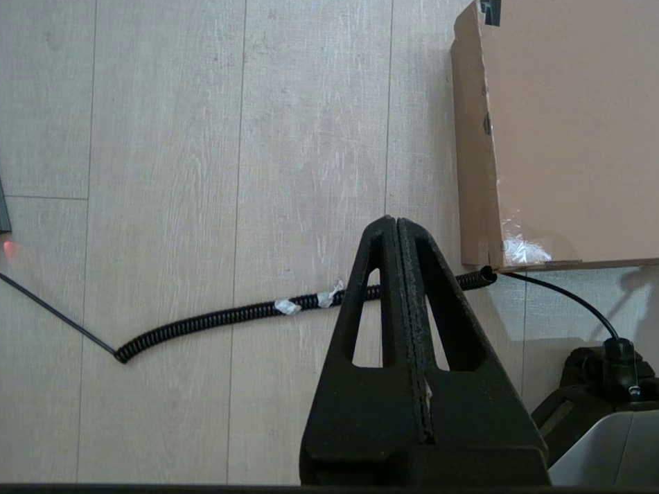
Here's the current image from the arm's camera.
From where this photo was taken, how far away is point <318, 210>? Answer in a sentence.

The distance between the lens and point <318, 210> is 63.8 cm.

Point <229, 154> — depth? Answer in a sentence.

Point <229, 154> is at a depth of 64.2 cm.

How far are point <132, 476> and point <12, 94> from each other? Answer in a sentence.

Measured point to point, point <132, 476> and point <12, 94> are 55.6 cm apart.

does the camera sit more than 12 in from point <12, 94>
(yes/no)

yes

